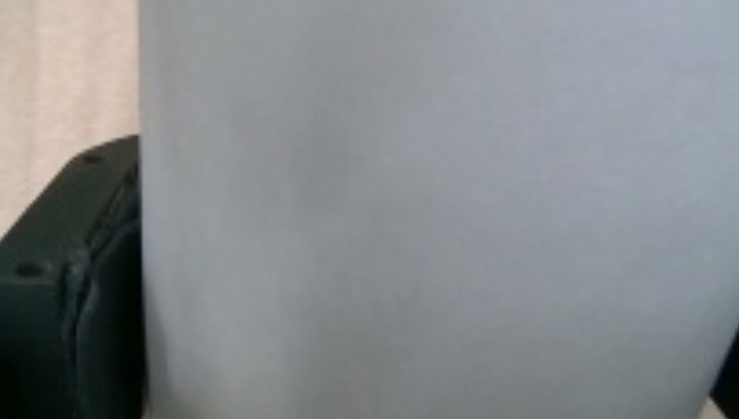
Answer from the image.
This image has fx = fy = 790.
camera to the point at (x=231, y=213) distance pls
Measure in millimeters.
62
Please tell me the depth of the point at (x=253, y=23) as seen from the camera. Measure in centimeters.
5.3
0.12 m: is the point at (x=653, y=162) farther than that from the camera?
Nope.
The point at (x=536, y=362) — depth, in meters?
0.061
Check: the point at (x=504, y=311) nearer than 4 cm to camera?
Nope.
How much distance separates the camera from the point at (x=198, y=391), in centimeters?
7.4
